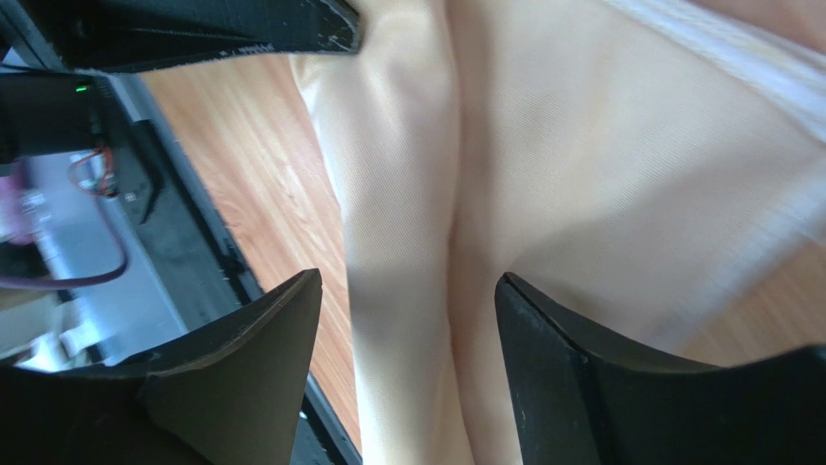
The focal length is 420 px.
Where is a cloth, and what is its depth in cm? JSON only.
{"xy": [572, 141], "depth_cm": 12.7}
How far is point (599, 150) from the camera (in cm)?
12.3
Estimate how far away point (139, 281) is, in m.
0.430
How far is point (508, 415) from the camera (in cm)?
17.5
